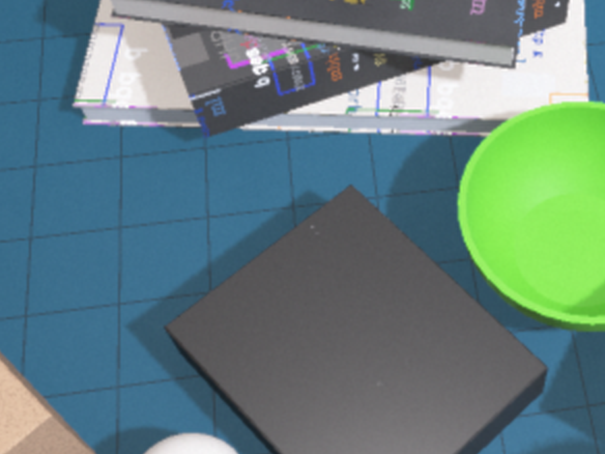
**Question:** Given point 110,237 and the box located at 359,365, return the one closer to the camera.
1. the box located at 359,365 2. point 110,237
**Answer:** 1.

**Question:** Where along the depth axis is the bowl located at 587,216, counting from the camera?
1. 436 mm 2. 206 mm
**Answer:** 1.

**Question:** What's the distance to point 59,446 from the camera position?
1. 194 mm 2. 355 mm
**Answer:** 2.

**Question:** Can you tell if point 170,367 is more than 300 mm away from the camera?
1. Yes 2. No
**Answer:** 1.

